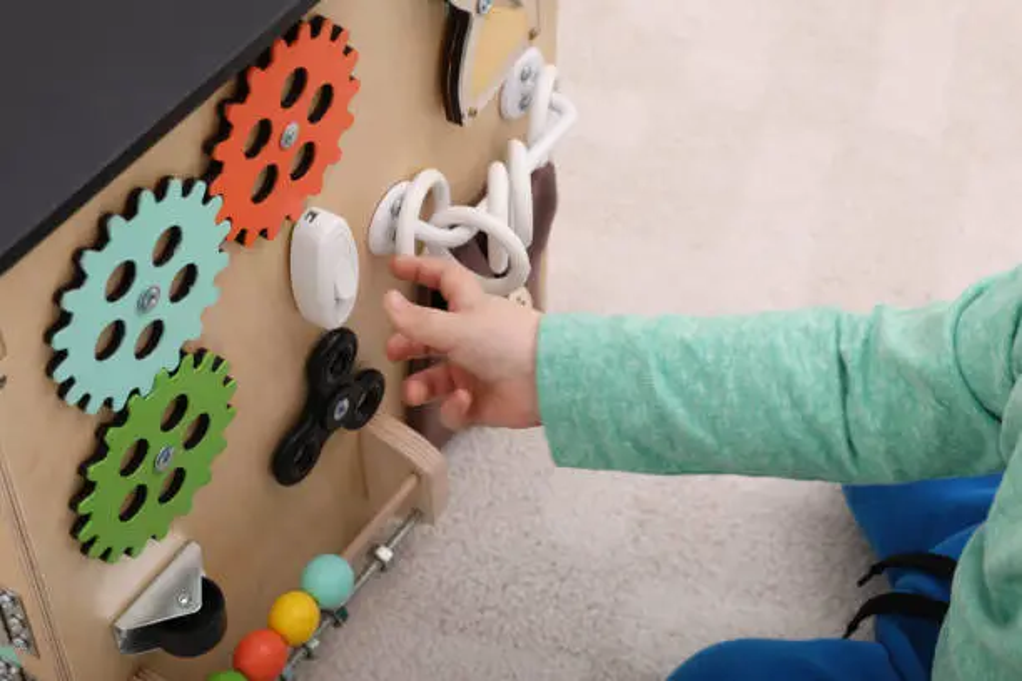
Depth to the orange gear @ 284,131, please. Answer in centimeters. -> Estimated at 85.0 centimeters.
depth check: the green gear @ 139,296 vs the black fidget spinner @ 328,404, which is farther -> the black fidget spinner
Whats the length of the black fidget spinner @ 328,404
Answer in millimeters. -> Around 82 millimeters long.
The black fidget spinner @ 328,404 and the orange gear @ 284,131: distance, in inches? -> Around 7.1 inches, point to point.
